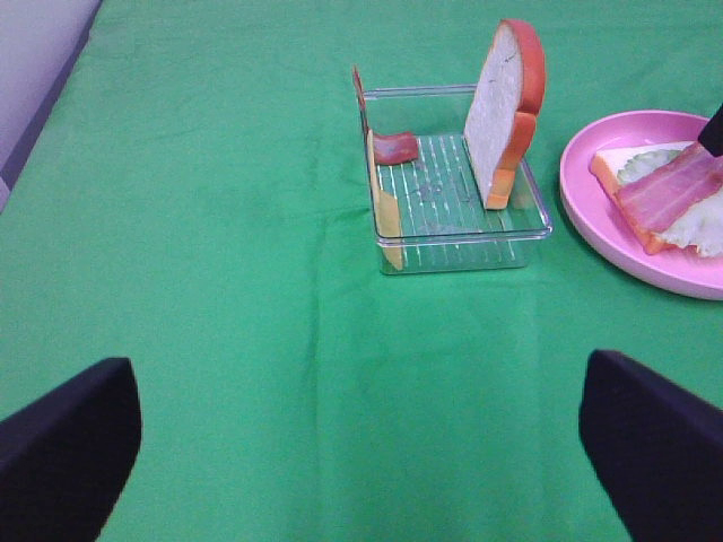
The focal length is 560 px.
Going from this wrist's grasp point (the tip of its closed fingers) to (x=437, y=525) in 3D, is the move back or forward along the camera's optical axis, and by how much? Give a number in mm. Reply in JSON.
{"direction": "forward", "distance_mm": 207}

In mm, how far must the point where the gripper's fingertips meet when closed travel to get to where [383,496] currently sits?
248

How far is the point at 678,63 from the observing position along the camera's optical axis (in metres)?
0.642

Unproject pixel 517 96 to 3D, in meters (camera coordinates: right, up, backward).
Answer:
(0.117, 0.111, -0.414)

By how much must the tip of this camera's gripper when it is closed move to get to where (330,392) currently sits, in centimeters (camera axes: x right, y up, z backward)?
(-2.0, -6.8, -26.0)

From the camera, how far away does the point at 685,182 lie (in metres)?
0.469

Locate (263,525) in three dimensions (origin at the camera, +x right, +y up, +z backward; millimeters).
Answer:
(-56, -163, -328)

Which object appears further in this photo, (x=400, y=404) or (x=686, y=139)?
(x=686, y=139)

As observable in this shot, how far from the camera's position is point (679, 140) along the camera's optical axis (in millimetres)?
530

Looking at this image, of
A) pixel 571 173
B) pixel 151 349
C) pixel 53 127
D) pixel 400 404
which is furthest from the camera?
pixel 53 127

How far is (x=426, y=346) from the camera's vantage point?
15.93 inches

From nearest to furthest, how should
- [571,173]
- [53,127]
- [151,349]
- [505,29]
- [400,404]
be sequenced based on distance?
[400,404] < [151,349] < [505,29] < [571,173] < [53,127]

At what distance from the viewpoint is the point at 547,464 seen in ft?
1.152

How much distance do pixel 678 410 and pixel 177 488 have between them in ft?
1.051

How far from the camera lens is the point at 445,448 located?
35.7 cm

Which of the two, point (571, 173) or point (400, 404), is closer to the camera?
point (400, 404)

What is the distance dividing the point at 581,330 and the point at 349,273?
179mm

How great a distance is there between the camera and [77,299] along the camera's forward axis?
1.408ft

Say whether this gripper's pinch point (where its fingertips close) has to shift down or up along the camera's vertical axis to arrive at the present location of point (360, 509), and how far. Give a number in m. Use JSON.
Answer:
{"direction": "down", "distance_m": 0.125}

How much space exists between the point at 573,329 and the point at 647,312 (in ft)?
0.201

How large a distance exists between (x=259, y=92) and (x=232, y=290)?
0.263 m

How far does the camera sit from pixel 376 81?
2.029 ft

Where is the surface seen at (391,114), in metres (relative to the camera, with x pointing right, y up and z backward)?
(0.031, 0.129, -0.545)

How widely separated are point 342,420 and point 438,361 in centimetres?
8.0

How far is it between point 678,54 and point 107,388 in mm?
734

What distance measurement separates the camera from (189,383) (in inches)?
15.15

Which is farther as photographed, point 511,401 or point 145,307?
point 145,307
